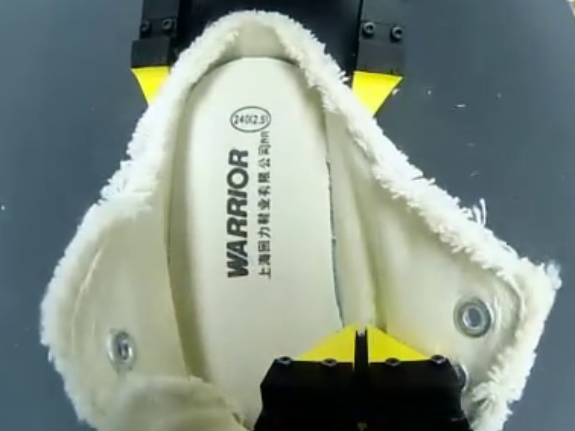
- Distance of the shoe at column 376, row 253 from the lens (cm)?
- Close to 10.3 cm.
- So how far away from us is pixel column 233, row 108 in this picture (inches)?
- The depth is 5.1 in.
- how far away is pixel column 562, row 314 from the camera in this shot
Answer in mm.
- About 136 mm.
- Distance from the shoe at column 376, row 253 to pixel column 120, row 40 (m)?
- My estimate is 0.201 m.
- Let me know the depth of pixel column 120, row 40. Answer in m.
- About 0.168 m.
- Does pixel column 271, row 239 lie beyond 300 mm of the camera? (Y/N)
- N
